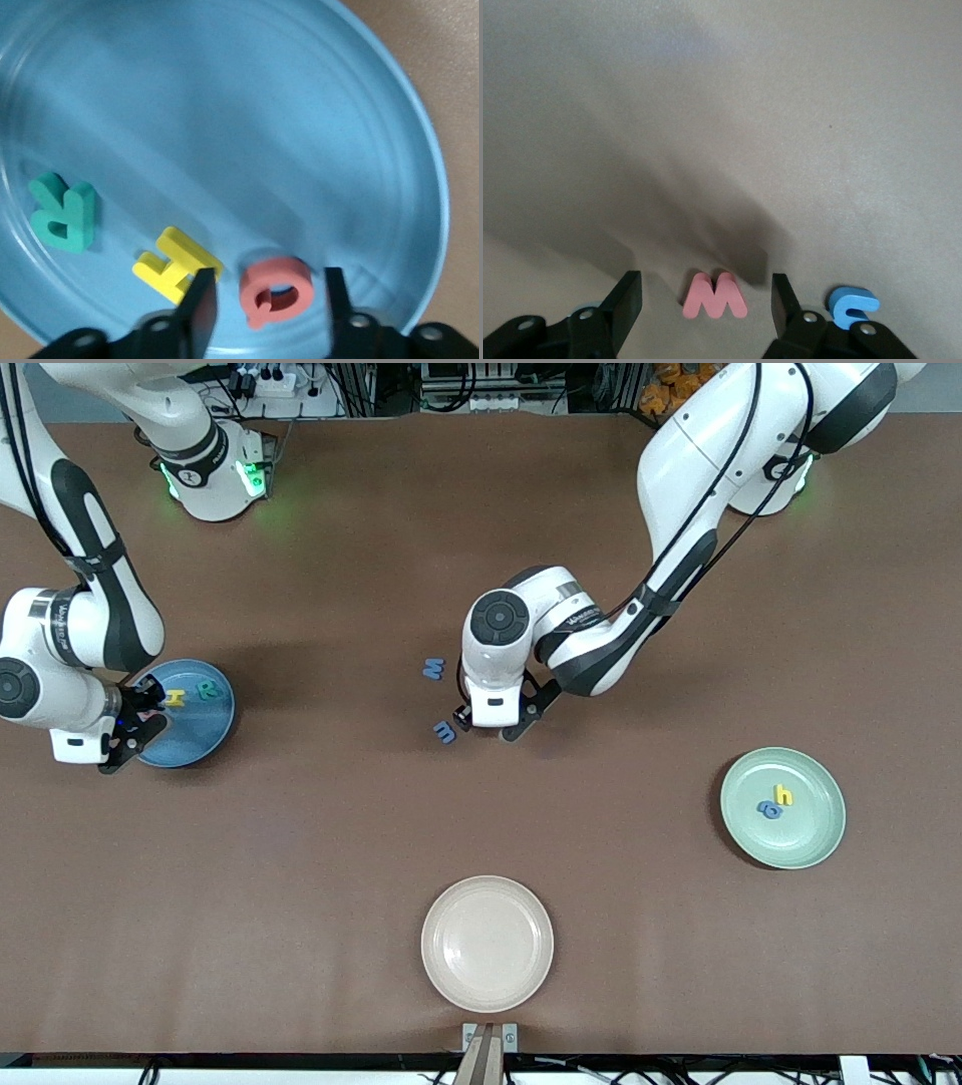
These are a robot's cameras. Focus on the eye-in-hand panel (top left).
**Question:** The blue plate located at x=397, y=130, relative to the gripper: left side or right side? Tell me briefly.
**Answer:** From what I can see, right.

